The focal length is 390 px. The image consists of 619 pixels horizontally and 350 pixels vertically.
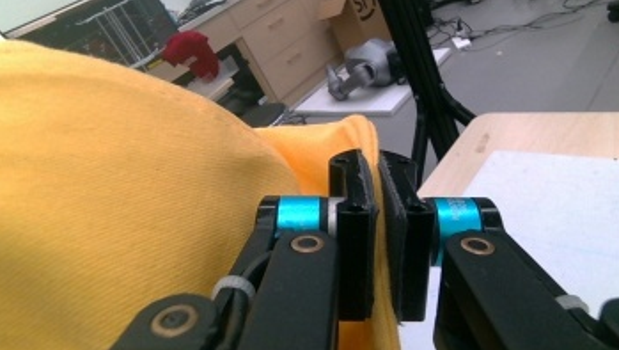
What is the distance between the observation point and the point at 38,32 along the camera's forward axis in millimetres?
1375

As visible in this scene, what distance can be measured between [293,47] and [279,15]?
0.767 feet

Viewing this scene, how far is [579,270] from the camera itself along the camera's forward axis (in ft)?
0.98

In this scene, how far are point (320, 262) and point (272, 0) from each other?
282.7cm

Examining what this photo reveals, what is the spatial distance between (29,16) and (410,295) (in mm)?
2957

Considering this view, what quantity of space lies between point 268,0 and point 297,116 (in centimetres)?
82.0

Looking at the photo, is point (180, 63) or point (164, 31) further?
point (164, 31)

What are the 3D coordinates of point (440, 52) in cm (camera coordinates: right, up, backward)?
(83.4, 77.7, -237.1)

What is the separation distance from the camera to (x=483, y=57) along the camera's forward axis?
83.06 inches

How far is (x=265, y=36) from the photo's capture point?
2606 millimetres

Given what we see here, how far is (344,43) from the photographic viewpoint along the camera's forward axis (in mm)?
2837

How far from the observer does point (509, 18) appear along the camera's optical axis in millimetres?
2359

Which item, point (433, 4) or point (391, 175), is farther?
point (433, 4)

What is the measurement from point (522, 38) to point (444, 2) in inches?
50.04

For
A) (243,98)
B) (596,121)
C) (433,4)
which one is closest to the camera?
(596,121)

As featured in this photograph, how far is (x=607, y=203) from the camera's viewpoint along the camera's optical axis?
33.4cm

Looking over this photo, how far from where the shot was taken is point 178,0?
2.80 metres

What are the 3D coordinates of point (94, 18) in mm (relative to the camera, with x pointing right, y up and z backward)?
(-759, 554, -1382)

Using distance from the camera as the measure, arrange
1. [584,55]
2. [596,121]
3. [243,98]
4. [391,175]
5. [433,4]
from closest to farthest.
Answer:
[391,175] → [596,121] → [584,55] → [243,98] → [433,4]

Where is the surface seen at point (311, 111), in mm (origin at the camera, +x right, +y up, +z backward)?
(15, 415, -2493)

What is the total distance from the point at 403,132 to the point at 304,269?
1.83m

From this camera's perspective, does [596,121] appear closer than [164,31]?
Yes

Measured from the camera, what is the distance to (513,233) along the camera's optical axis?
0.36 m
